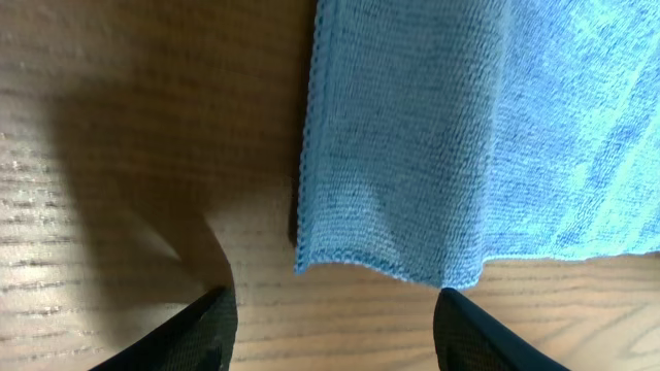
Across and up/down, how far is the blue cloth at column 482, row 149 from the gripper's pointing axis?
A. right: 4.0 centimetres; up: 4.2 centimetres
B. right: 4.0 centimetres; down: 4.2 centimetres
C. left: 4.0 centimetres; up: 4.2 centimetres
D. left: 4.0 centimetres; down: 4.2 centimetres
A
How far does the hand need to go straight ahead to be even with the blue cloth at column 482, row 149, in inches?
0.5 inches
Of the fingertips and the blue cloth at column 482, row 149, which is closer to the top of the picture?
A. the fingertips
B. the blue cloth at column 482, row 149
B
